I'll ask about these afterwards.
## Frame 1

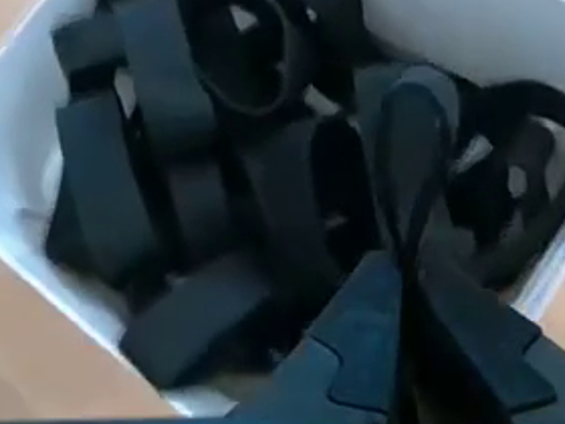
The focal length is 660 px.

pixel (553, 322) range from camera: 0.20 meters
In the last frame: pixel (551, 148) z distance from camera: 0.17 meters
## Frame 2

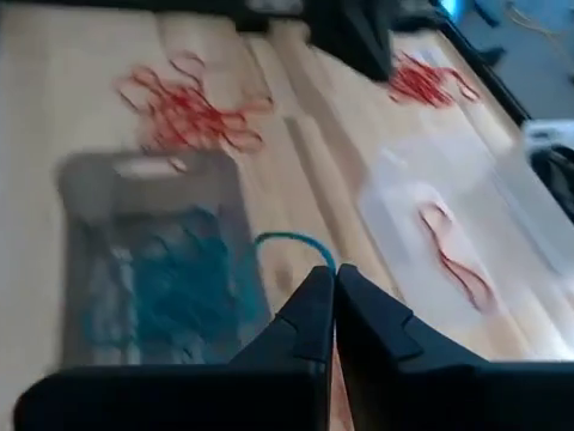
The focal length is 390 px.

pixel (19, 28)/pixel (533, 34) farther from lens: pixel (533, 34)
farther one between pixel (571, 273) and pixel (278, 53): pixel (278, 53)
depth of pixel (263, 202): 0.42 meters
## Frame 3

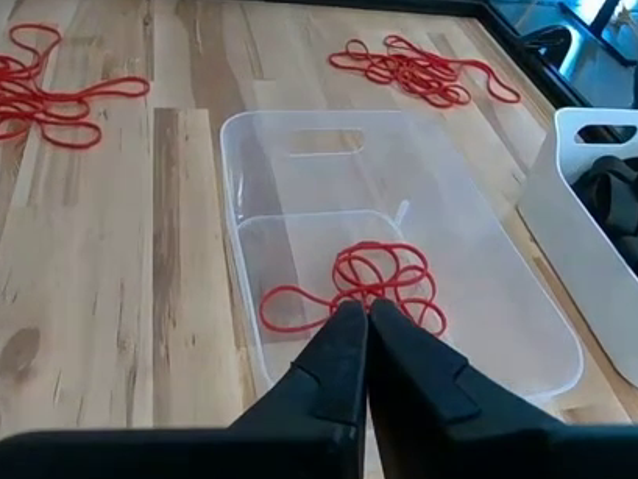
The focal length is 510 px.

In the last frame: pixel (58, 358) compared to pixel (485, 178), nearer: pixel (58, 358)
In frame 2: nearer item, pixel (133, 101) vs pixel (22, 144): pixel (22, 144)
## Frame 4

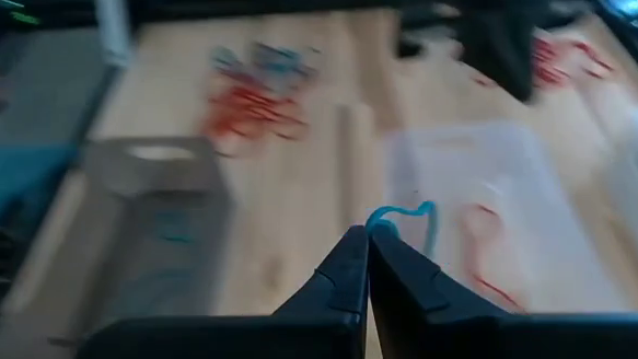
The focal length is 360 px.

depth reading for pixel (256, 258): 0.35 meters
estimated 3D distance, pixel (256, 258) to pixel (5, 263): 0.23 meters
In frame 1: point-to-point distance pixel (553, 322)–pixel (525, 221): 0.05 meters
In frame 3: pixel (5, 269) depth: 0.29 meters
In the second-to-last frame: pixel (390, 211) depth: 0.38 meters
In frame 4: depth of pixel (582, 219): 0.34 meters
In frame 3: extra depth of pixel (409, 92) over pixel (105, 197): 0.16 meters
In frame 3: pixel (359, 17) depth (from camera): 0.60 meters
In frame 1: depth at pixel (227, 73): 0.19 meters
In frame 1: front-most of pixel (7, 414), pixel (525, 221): pixel (525, 221)
